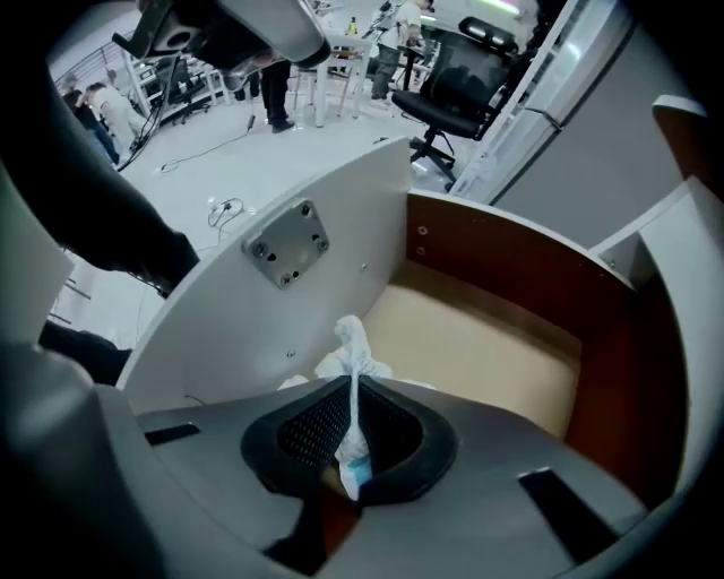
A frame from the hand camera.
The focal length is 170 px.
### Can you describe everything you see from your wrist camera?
My gripper is holding a crumpled white cloth-like item over an open box-like compartment with white and reddish-brown sides and a pale bottom. Beyond it is a bright room with a glossy white floor, a black office chair, tables, loose cables and a few people in the background.

### the depth at the spot at (455, 344)?
16.1 cm

### In the actual world, the spot at (225, 281) is how far from the spot at (410, 311)?
17.6 cm

### Which sits further from the lens, the open drawer near (498, 340) or the spot at (287, 284)?
The open drawer near (498, 340)

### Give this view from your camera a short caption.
Gripper holding crumpled white material

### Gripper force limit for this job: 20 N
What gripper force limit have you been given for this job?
The gripper force limit is 20 N.

